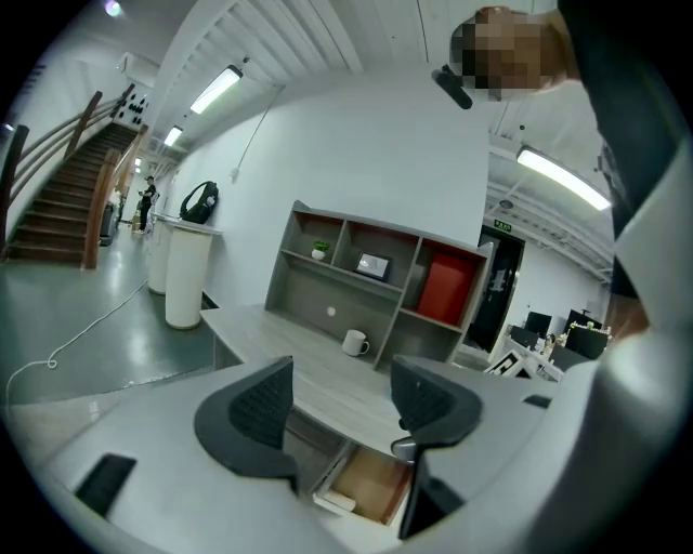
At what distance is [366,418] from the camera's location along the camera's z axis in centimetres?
35.5

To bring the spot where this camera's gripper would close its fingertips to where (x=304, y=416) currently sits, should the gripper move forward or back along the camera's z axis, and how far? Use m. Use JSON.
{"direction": "forward", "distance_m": 0.216}

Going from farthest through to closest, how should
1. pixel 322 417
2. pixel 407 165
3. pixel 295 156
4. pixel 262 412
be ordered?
pixel 295 156
pixel 407 165
pixel 322 417
pixel 262 412

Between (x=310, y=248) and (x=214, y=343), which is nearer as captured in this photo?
(x=214, y=343)

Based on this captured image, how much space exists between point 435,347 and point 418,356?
0.284 ft

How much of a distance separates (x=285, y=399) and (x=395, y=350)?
725mm

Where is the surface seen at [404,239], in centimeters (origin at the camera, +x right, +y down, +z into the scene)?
(25.0, -16.0, 67.8)

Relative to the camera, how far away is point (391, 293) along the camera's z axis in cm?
70.1

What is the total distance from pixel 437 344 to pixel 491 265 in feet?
12.342

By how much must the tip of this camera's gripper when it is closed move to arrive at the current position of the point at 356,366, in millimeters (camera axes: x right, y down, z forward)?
(32, 307, 493)

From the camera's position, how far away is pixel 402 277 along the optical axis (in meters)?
0.708

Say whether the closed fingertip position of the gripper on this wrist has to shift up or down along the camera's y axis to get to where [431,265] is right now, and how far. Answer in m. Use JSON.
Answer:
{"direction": "up", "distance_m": 0.098}

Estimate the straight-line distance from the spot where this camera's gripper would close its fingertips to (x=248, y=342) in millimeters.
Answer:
570

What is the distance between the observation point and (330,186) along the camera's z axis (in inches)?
34.20

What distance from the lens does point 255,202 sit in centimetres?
111.9

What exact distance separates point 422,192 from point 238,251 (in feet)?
4.381

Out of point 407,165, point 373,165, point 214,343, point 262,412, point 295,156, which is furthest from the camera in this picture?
point 295,156

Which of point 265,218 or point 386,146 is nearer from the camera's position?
point 386,146

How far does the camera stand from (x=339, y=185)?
847 millimetres

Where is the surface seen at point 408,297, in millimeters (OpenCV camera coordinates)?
(269, 91, 682)

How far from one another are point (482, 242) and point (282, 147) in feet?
12.528

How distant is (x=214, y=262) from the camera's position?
1.312 meters

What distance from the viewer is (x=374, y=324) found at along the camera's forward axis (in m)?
0.744

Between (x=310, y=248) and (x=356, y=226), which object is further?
(x=310, y=248)

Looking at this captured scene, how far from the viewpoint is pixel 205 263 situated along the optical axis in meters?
0.993

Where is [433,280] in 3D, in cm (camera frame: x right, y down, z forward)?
(35.3, 1.8, 61.8)

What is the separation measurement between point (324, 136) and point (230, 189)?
107.0 centimetres
